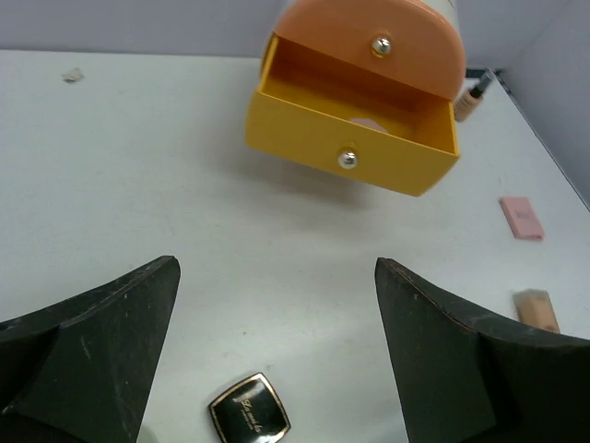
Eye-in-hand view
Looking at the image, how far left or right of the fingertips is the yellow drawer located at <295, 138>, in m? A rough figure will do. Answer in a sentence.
Measured left/right from the fingertips, the yellow drawer located at <295, 138> sits 0.01 meters to the right.
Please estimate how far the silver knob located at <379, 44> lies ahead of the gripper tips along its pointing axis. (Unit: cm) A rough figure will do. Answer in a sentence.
Ignoring sideways offset, the silver knob located at <379, 44> is ahead of the fingertips along the approach axis by 29 centimeters.
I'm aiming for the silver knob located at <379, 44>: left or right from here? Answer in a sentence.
With the gripper as reference, the silver knob located at <379, 44> sits to the right.
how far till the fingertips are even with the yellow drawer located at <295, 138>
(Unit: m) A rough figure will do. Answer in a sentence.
Only counting the approach direction, the yellow drawer located at <295, 138> is forward of the fingertip plane by 0.23 meters.
